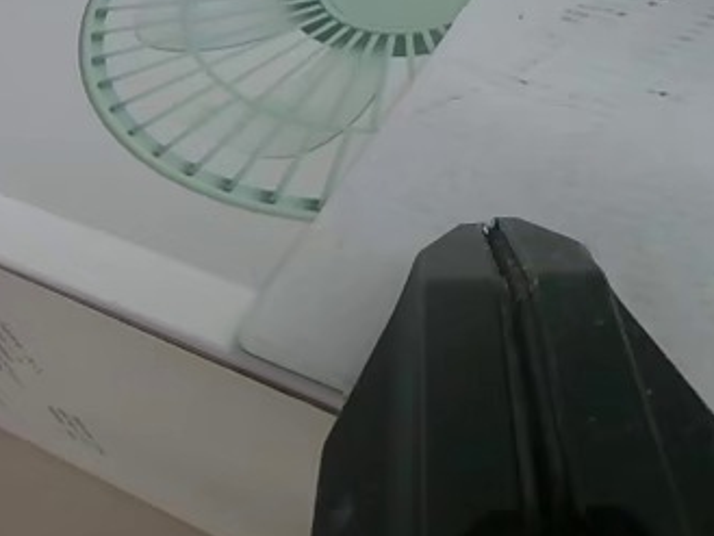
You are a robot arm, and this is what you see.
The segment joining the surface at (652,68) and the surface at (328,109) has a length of 4.9 centimetres.
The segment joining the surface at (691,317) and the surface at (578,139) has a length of 3.0 centimetres.
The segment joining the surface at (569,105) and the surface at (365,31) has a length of 3.9 centimetres.
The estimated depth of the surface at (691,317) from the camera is 9.5 centimetres.
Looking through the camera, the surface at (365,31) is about 13.9 centimetres away.
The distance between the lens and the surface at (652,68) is 12.1 centimetres.
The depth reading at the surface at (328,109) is 12.8 centimetres.
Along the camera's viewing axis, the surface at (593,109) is 11.7 centimetres out.
